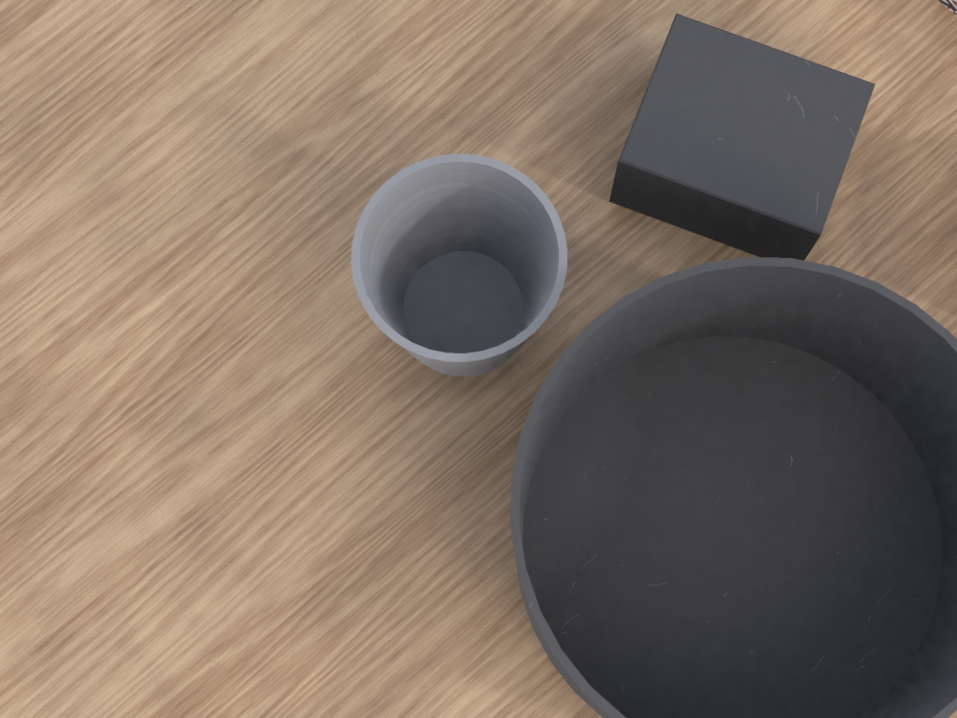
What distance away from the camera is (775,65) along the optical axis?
2.007ft

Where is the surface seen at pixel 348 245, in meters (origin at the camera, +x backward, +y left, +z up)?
(-0.649, 0.052, 0.045)

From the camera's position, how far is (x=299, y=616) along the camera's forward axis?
618 millimetres

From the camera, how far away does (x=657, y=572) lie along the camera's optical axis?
616mm

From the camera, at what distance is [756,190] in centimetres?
60.1

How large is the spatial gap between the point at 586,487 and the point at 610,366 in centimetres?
4.7

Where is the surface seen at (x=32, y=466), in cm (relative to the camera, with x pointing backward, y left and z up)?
(-63.1, 17.3, -4.2)

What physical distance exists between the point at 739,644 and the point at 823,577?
0.041 metres

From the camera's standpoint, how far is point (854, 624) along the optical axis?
0.611 m

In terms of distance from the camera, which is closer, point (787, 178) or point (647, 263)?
point (787, 178)

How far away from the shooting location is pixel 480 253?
0.644 meters

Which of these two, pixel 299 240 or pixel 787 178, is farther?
pixel 299 240

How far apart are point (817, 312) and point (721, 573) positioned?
10.6cm

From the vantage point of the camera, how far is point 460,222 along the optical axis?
2.037ft

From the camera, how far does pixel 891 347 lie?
580mm

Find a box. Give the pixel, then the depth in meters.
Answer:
[739,141], 0.605 meters

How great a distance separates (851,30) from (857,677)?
0.853 feet
